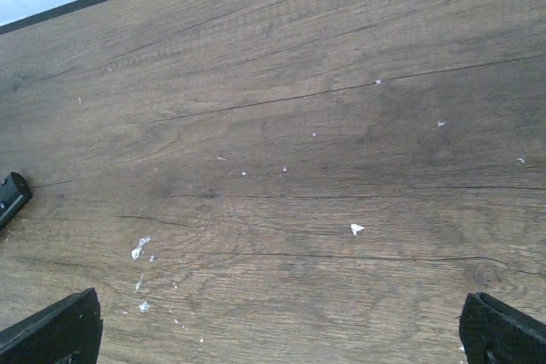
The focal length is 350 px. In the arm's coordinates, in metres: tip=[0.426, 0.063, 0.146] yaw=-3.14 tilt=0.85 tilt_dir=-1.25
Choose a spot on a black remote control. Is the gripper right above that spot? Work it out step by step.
Black remote control: pixel (14, 191)
Where the gripper would land: (367, 317)
Gap right in the picture: about -0.329 m
Gap up in the picture: about 0.113 m
Picture right, in the arm's axes = (cos(yaw), sin(yaw)) = (cos(-3.14), sin(-3.14)) = (-1.000, -0.002)
Picture up, in the arm's axes = (-sin(yaw), cos(yaw)) = (0.002, -1.000)
Move = gap right * picture right + gap up * picture up = -0.329 * (-1.000, -0.002) + 0.113 * (0.002, -1.000) = (0.329, -0.112) m
New position = tip + move = (0.426, 0.063) + (0.329, -0.112) = (0.755, -0.049) m
Distance to move = sqrt(0.329^2 + (-0.112)^2) = 0.348 m
Lined up (within 0.02 m)? 0.348 >= 0.02, so no
